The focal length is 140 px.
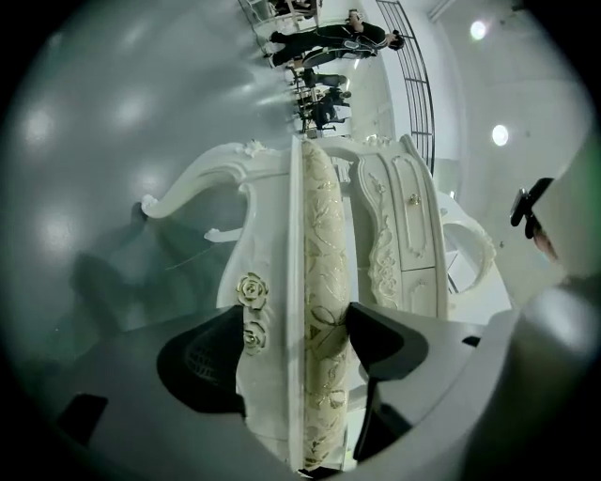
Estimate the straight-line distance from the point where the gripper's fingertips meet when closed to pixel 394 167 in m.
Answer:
0.48

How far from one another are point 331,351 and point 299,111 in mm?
3589

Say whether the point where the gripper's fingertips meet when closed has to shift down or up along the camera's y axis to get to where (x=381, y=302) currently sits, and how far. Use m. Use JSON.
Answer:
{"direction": "down", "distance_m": 0.129}

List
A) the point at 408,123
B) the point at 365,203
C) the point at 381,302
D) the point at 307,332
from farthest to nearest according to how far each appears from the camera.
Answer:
1. the point at 408,123
2. the point at 365,203
3. the point at 381,302
4. the point at 307,332

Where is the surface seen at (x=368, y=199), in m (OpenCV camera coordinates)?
(0.207, -0.116, 0.399)

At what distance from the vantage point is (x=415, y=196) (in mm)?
345

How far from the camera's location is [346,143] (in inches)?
17.54

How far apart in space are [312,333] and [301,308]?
0.057 feet

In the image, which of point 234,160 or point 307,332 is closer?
point 307,332

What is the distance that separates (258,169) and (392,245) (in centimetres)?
40.4

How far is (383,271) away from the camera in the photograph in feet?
1.18

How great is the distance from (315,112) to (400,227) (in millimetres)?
3103

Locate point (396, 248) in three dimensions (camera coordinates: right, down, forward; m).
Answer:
(0.283, 0.032, 0.369)

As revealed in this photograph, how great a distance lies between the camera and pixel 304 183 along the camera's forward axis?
0.12m

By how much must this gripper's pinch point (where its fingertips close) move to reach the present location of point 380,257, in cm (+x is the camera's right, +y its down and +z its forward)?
(22.2, 0.5, 26.1)

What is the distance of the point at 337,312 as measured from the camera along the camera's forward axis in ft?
0.27

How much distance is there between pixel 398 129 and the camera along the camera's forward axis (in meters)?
2.66

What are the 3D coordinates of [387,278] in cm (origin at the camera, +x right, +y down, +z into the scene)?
(24.6, 11.6, 35.6)

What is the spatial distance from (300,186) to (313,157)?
0.04m

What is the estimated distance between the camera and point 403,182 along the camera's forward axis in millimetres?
366

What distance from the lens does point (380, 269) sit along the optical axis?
1.195ft

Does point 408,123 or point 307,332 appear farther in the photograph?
point 408,123

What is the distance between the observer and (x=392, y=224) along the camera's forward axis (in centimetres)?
37.8

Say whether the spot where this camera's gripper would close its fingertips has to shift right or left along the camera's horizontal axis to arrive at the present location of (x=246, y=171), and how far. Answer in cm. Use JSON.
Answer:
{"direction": "left", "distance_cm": 6.4}

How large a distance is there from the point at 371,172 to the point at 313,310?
18.23 inches

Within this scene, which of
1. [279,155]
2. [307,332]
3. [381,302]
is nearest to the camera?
[307,332]
